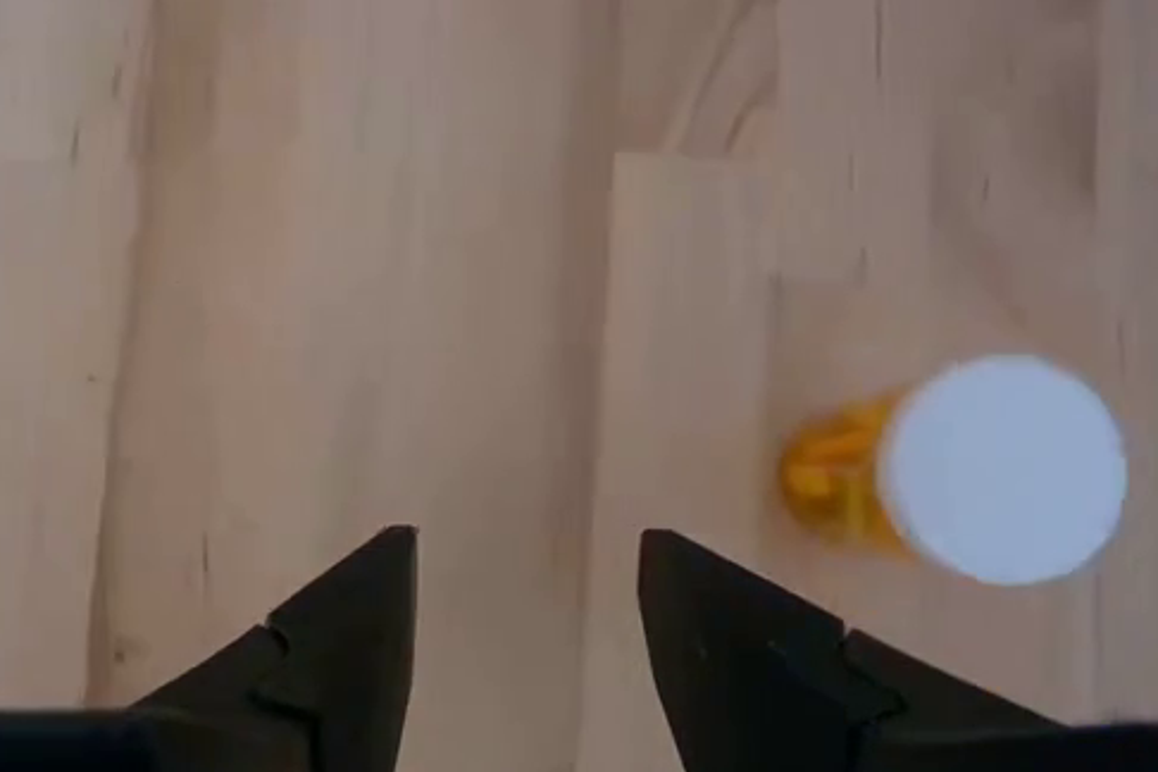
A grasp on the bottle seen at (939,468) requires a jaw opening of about 1.6 inches.
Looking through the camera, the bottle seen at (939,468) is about 6.0 inches away.
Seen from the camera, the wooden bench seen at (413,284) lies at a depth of 8.8 inches.
